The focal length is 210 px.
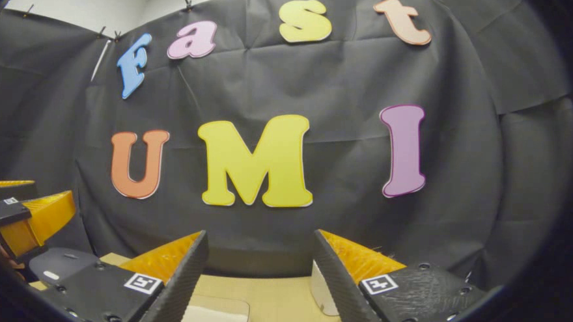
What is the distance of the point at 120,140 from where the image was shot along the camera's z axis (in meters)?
0.700

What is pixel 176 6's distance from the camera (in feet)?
2.675

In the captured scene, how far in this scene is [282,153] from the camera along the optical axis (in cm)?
61.7

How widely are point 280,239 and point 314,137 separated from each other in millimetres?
357

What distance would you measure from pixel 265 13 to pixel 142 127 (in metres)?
0.727

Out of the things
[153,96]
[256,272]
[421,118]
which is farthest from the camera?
[153,96]

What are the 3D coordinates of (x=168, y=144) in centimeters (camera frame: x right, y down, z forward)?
(-41.6, -6.6, 68.1)

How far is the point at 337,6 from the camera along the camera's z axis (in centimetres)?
63.8

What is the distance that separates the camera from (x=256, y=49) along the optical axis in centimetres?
67.0

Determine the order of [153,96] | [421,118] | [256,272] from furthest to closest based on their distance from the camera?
[153,96] > [256,272] > [421,118]

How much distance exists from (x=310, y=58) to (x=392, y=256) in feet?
2.668

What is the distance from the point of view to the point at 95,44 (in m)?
0.683

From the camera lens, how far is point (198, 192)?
651 mm

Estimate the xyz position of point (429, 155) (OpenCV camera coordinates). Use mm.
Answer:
(450, -15, 563)

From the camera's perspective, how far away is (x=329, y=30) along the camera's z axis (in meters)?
0.637

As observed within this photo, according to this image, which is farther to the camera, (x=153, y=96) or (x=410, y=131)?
(x=153, y=96)

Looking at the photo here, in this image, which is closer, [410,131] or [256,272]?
[410,131]

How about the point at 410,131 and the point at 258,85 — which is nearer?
the point at 410,131

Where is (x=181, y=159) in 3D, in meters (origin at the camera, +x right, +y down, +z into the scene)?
(-0.356, -0.005, 0.669)

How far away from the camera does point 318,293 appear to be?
0.481 m

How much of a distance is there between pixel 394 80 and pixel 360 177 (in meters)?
0.374

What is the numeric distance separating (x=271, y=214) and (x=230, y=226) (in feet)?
0.470

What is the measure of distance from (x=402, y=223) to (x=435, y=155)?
26.4 cm
